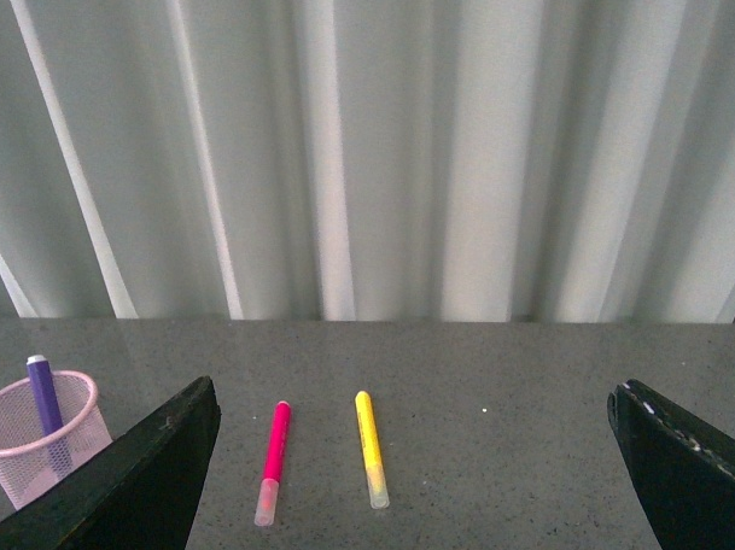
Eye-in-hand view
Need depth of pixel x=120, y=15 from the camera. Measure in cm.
About 50.8 cm.
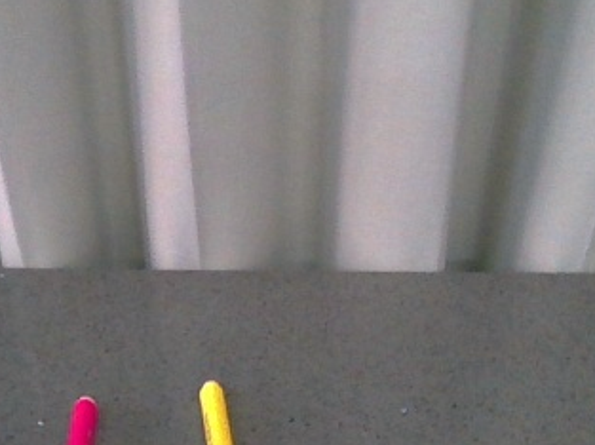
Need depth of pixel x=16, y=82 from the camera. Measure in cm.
About 55.6 cm.
